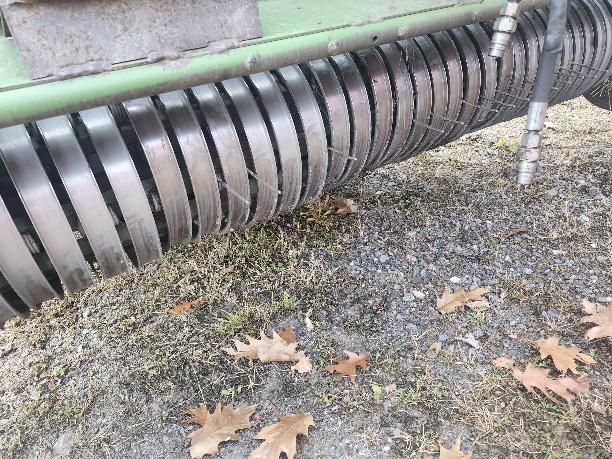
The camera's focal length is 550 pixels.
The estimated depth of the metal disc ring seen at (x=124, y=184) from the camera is 32.2 inches.
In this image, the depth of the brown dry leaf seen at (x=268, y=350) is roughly 37.8 inches.
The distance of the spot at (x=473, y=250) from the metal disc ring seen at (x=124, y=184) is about 27.9 inches.
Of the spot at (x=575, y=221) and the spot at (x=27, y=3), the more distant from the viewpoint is the spot at (x=575, y=221).
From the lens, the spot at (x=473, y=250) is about 44.9 inches away.
